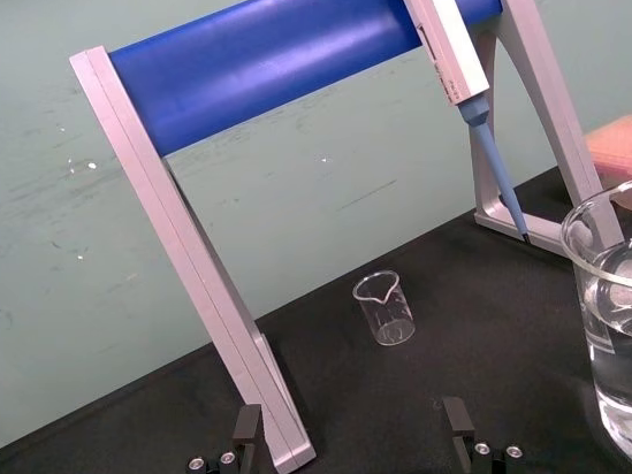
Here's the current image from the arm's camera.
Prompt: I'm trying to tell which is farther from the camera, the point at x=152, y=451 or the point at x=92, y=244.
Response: The point at x=92, y=244

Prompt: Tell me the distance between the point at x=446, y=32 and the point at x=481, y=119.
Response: About 5.7 cm

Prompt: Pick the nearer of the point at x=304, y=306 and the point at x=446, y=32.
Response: The point at x=446, y=32

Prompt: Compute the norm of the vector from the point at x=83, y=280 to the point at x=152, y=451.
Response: About 40.7 cm

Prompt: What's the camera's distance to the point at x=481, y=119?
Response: About 27.5 cm

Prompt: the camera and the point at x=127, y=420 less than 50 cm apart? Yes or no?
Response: Yes

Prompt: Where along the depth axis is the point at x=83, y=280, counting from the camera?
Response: About 68.4 cm

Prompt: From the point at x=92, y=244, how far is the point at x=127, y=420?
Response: About 34.0 cm

